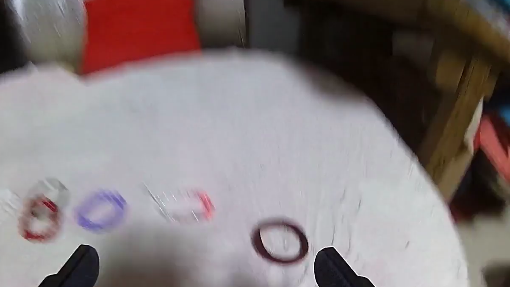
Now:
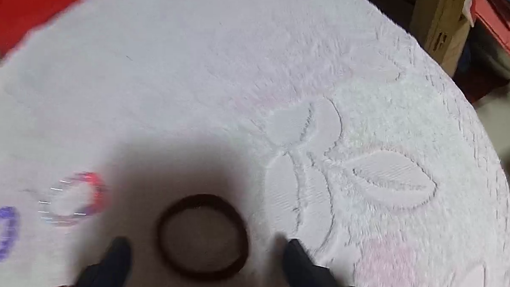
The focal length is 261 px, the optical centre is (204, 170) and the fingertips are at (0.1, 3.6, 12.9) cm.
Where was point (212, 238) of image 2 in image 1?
[287, 244]
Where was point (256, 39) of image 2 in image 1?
[319, 143]
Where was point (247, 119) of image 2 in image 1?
[310, 188]
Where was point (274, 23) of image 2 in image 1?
[330, 133]
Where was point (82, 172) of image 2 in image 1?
[194, 189]
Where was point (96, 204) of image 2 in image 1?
[207, 212]
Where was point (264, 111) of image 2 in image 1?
[320, 186]
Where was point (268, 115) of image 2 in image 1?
[322, 188]
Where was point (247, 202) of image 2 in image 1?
[307, 231]
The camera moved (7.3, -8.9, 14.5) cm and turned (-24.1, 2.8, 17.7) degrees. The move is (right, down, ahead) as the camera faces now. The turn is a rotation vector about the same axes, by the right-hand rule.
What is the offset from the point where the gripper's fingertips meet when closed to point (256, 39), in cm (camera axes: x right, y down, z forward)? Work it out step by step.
Same point in image 1: (319, 143)
Lens distortion: too large to triangulate
Depth by eye ≈ 19.5 cm
Right of the camera ≈ 4.3 cm
Down from the camera ≈ -10.9 cm
Offset = (right, down, depth) - fingertips = (4.3, -10.9, 19.5) - (0.1, 3.6, 12.9) = (4.2, -14.5, 6.6) cm
Between the fingers? no
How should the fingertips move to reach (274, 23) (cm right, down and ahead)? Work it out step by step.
Same point in image 1: (330, 133)
Lens distortion: too large to triangulate
Depth by eye ≈ 20.1 cm
Right of the camera ≈ 6.3 cm
Down from the camera ≈ -13.1 cm
Offset = (right, down, depth) - fingertips = (6.3, -13.1, 20.1) - (0.1, 3.6, 12.9) = (6.2, -16.7, 7.2) cm
Between the fingers? no
